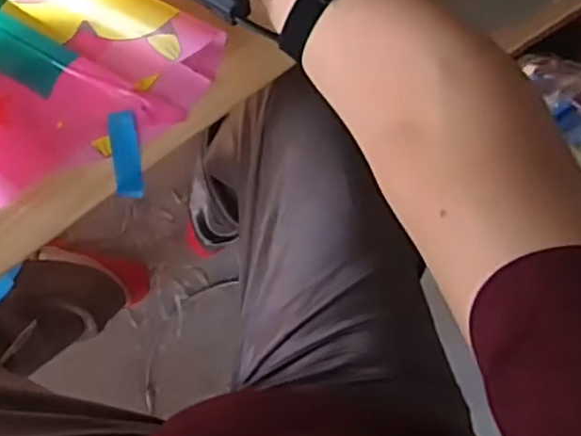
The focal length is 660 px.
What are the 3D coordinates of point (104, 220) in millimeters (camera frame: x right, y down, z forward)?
(-322, 7, 1101)

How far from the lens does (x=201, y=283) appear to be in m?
1.167

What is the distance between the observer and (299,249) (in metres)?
0.624

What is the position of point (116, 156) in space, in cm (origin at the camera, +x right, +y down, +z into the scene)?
(-16.1, -5.6, 58.6)

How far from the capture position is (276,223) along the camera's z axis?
633 millimetres

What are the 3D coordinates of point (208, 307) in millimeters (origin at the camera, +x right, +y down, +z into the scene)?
(-151, 156, 1176)

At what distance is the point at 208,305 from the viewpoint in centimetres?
117.5

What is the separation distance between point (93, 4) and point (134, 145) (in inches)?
5.28

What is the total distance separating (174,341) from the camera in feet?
3.819

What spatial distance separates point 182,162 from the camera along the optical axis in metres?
1.121

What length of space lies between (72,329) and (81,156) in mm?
426

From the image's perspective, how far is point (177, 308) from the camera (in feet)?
3.800

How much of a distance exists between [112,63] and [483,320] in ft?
1.348

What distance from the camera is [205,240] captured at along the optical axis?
101.4cm

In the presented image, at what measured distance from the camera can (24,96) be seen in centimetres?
56.1

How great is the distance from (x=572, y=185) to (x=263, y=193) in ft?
1.166
